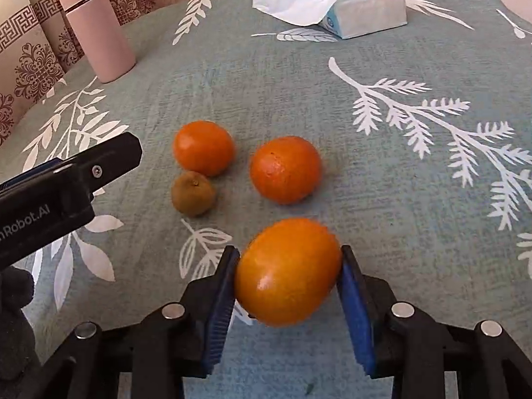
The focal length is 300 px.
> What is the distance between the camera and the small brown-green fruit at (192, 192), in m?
0.165 m
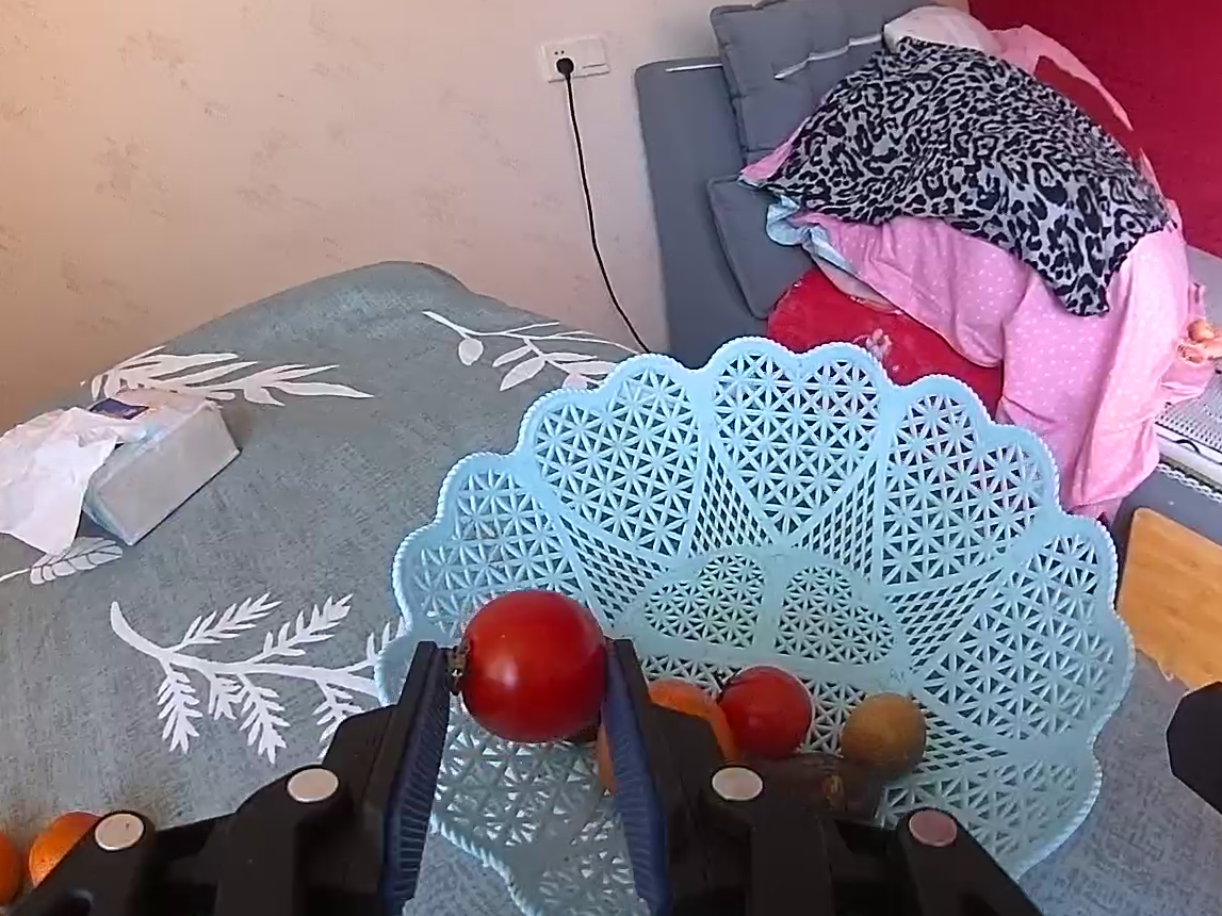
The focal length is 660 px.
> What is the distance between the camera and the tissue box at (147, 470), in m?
0.316 m
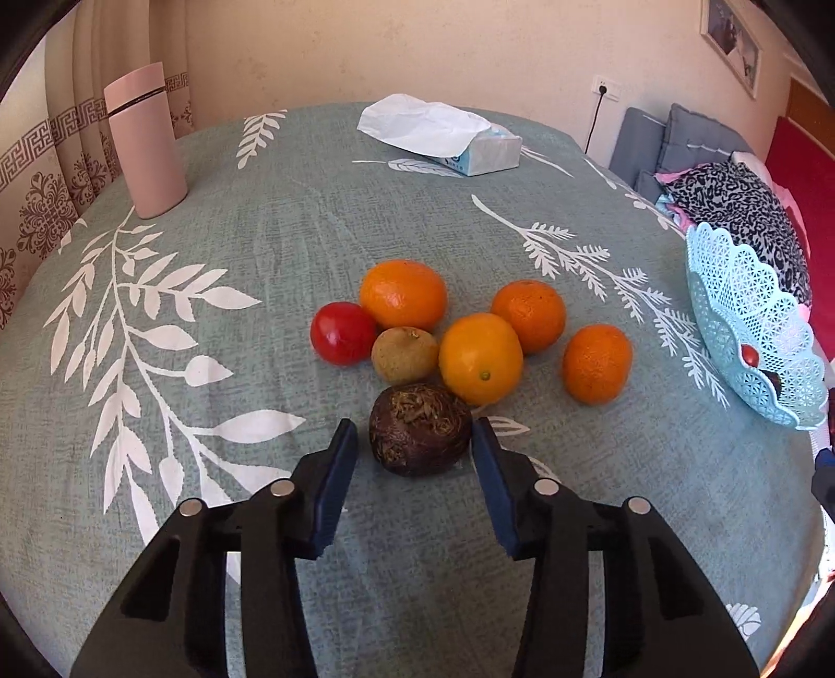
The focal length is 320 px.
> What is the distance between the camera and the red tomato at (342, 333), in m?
0.135 m
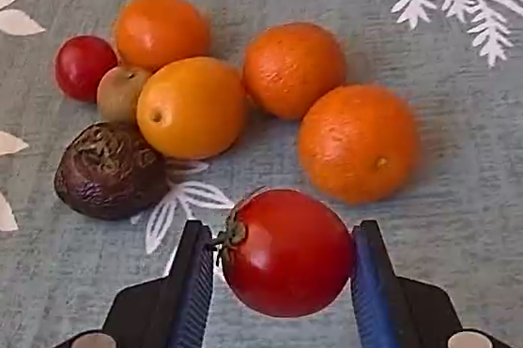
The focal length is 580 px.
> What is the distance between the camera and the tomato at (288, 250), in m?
0.111 m
